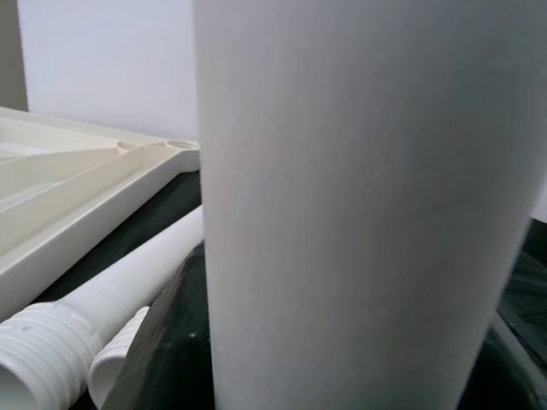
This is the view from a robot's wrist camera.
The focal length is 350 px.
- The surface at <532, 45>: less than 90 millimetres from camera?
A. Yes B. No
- A.
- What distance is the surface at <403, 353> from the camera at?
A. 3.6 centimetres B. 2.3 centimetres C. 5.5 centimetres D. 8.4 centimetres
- C.
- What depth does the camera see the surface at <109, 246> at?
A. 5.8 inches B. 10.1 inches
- B.
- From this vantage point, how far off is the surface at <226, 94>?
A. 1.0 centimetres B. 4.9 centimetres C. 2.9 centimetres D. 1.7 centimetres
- B.
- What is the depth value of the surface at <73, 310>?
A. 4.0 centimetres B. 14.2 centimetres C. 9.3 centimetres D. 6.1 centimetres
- B.
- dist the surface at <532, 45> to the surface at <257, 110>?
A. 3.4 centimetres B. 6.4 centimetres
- A.
